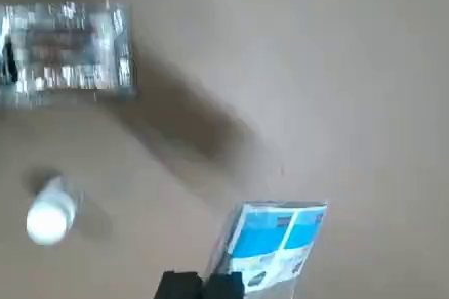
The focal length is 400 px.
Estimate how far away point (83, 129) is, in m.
0.324
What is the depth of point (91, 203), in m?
0.347
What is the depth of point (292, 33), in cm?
32.3
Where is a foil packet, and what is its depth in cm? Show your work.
Pixel: (57, 54)
Endpoints: (53, 4), (59, 91)
Span in the image = sqrt((59 - 53)^2 + (91 - 4)^2) = 87 px
Real span ≈ 6.5 cm
Depth = focal length * real span / span in the image = 400 * 6.5 / 87 = 29.9 cm
